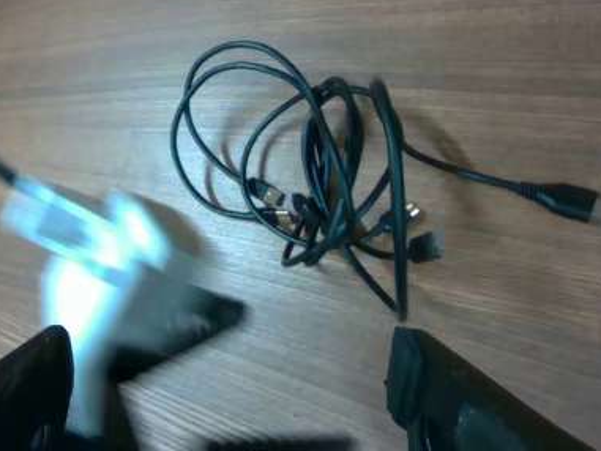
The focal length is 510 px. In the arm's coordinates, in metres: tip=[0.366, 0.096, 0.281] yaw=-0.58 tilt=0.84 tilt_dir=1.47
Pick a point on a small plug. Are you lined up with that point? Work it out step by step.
Small plug: pixel (578, 204)
Spot straight below the gripper: (440, 331)
Offset right in the image ≈ 0.090 m
Offset up in the image ≈ 0.077 m
Image right, in the arm's axes = (cos(yaw), sin(yaw)) = (cos(-0.58), sin(-0.58)) = (0.836, -0.548)
Image up, in the arm's axes = (-sin(yaw), cos(yaw)) = (0.548, 0.836)
Move = offset right · image right + offset up · image up = 0.090 · (0.836, -0.548) + 0.077 · (0.548, 0.836) = (0.117, 0.015) m
Target = tip + move = (0.366, 0.096) + (0.117, 0.015) = (0.483, 0.111) m
Length of the move = √(0.117² + 0.015²) = 0.118 m
Lined up (within 0.02 m)? 0.118 ≥ 0.02, so no
